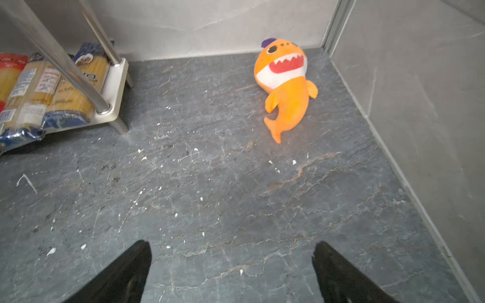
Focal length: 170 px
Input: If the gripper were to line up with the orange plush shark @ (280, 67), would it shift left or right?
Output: Going by the photo, right.
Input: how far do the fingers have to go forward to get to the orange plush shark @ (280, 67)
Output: 34.2 centimeters from the fingertips.
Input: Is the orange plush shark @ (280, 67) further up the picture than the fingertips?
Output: Yes.
